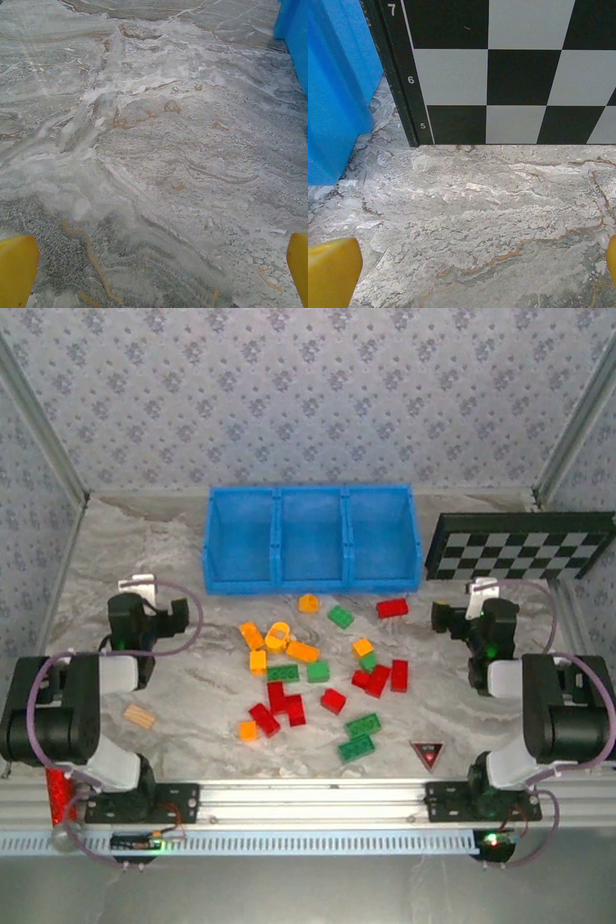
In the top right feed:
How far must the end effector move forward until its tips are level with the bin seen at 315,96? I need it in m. approximately 0.064m
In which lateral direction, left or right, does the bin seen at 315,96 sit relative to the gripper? left
